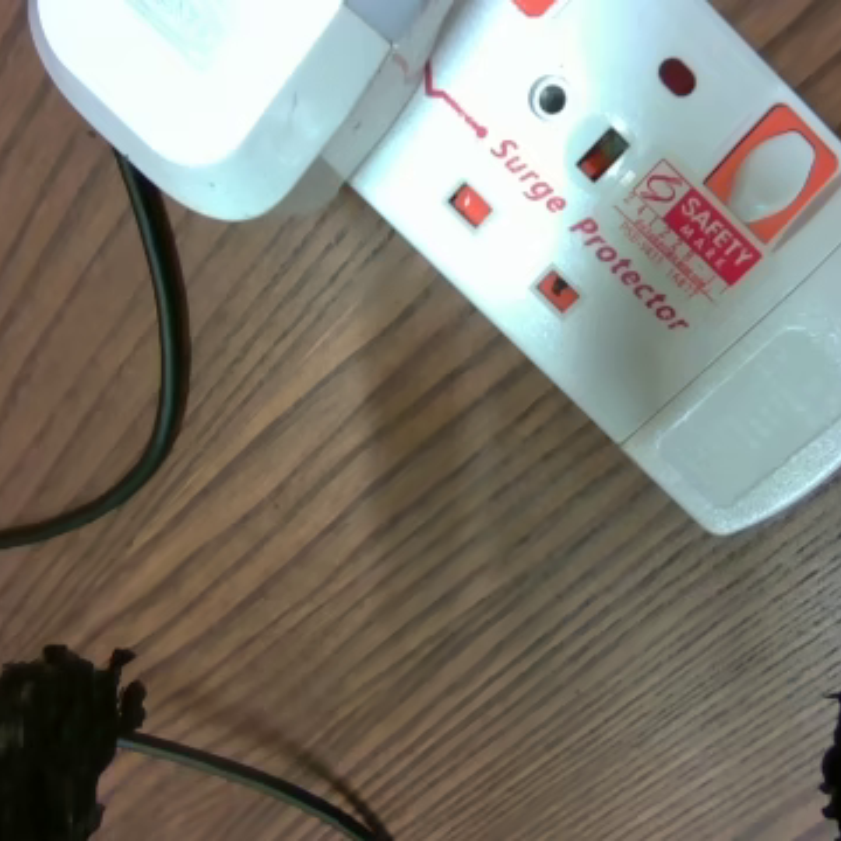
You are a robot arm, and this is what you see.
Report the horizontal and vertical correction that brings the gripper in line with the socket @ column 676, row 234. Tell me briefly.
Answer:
About 3.3 centimeters to the right and 4.5 centimeters up.
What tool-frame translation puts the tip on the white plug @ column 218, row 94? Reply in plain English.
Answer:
3.7 centimeters to the left, 6.8 centimeters up and 4.2 centimeters forward, relative to the hand.
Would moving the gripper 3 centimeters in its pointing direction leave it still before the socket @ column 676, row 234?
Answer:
yes
